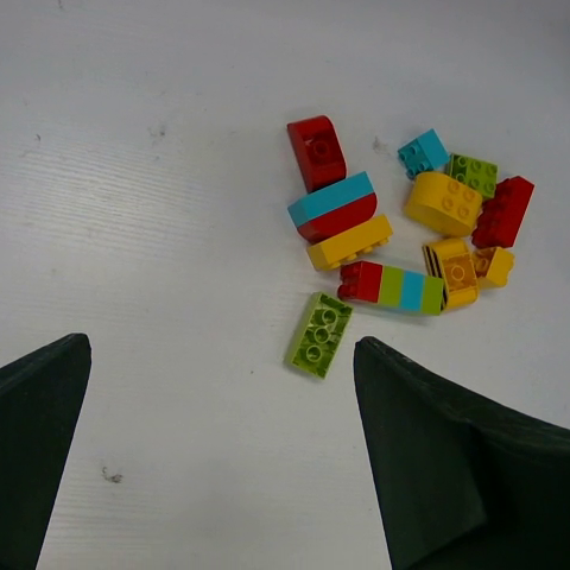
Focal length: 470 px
Where, left or right, would the multi-coloured bar be in a left-right mirrored copy of the picture?
A) left
B) right
-> A
With x increasing rightward, is the step dx from the image centre to the multi-coloured bar positive?
A) yes
B) no
-> A
